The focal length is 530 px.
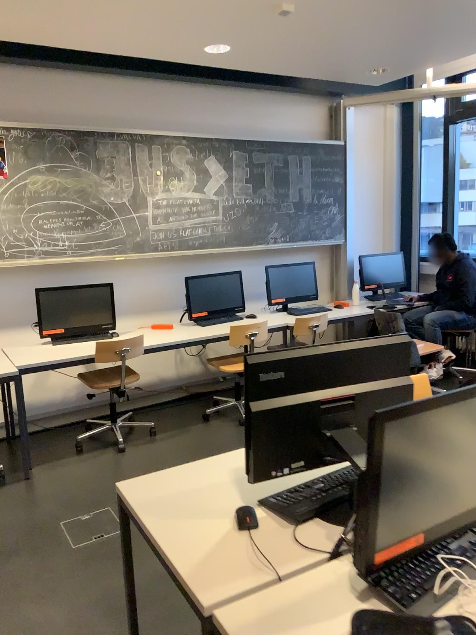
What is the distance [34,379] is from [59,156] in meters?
1.85

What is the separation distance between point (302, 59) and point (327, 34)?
22.9 inches

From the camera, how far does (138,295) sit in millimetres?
4820

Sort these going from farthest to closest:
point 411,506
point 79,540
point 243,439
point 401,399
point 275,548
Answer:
point 79,540 → point 401,399 → point 243,439 → point 275,548 → point 411,506

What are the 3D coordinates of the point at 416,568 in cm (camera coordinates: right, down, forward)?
(42, 60, 122)

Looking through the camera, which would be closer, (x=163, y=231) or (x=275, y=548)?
(x=275, y=548)

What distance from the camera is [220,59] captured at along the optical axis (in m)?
4.06

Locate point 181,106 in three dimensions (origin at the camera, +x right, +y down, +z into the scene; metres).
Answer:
(-0.51, -1.86, 4.81)

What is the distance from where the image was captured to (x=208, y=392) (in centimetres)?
493

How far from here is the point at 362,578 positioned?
1201 millimetres

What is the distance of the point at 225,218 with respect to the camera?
16.1 ft

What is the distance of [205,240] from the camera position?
4820 millimetres

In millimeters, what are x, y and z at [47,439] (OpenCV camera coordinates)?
(-1458, 987, 4055)

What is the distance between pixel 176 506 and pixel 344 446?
54 centimetres

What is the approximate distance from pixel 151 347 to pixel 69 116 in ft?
6.56

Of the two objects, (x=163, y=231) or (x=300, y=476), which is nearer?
(x=300, y=476)

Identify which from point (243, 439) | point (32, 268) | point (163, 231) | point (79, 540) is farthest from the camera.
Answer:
point (163, 231)

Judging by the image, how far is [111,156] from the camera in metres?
4.30

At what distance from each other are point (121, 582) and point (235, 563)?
1.29 meters

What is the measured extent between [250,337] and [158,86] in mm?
2378

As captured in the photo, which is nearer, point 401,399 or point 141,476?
point 401,399

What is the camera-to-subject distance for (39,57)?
402 centimetres

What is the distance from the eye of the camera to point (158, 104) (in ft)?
15.4
